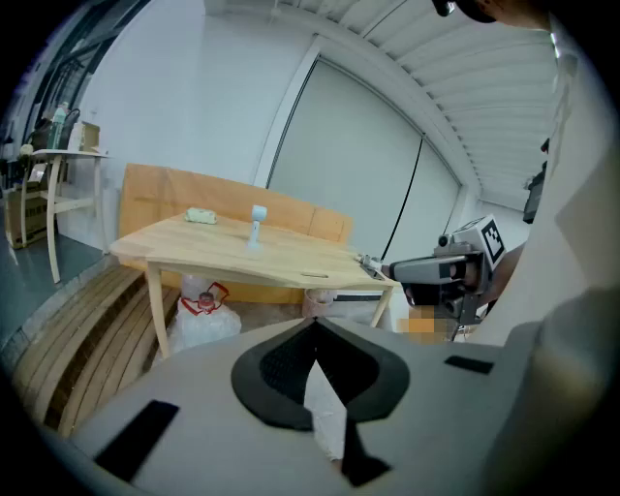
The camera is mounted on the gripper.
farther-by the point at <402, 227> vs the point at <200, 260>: 1580 millimetres
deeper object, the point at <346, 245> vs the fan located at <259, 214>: the point at <346, 245>
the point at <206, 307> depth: 512 millimetres
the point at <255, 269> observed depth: 442 millimetres
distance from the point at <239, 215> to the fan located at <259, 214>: 583 millimetres
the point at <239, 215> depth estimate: 1029 millimetres
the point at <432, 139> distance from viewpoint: 1517 millimetres
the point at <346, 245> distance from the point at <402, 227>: 1225 millimetres
